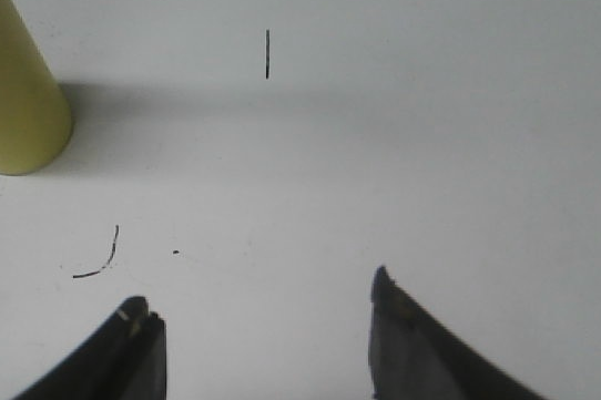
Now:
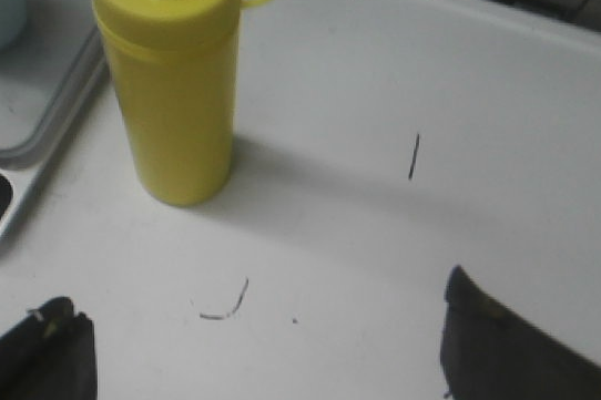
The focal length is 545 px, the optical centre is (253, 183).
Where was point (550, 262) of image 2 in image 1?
[420, 120]
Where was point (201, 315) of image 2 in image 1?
[74, 276]
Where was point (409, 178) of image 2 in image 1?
[266, 78]
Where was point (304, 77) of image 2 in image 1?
[133, 2]
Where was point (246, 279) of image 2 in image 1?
[116, 227]
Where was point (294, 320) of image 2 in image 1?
[175, 252]
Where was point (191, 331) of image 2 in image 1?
[67, 297]
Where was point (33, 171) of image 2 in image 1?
out of view
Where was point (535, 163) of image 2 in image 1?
[387, 28]
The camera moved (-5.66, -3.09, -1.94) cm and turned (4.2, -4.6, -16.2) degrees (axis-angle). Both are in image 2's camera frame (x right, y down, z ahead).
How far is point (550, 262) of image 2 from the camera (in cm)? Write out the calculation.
Same point in image 1: (420, 120)
Lens distortion: small
Without the rotation = (420, 120) rotated by (-4.2, 4.6, 16.2) degrees = (474, 215)
Shift in x = 474 − 550 = -76 px
Pixels from centre = 474 − 253 = 221 px
Depth = (focal length × move right − pixels from centre × move ahead) ÷ shift = (545 × (-5.66) − 221 × (-1.94)) ÷ (-76) = (-3084.7 − (-428.74)) ÷ (-76) = -2655.96 ÷ (-76) = 34.9 cm
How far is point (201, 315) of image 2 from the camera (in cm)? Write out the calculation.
Same point in image 1: (74, 276)
Lens distortion: small
Without the rotation = (74, 276) rotated by (-4.2, 4.6, 16.2) degrees = (95, 267)
Shift in x = 95 − 201 = -106 px
Pixels from centre = 95 − 253 = -158 px
Depth = (focal length × move right − pixels from centre × move ahead) ÷ shift = (545 × (-5.66) − (-158) × (-1.94)) ÷ (-106) = (-3084.7 − 306.52) ÷ (-106) = -3391.22 ÷ (-106) = 32.0 cm
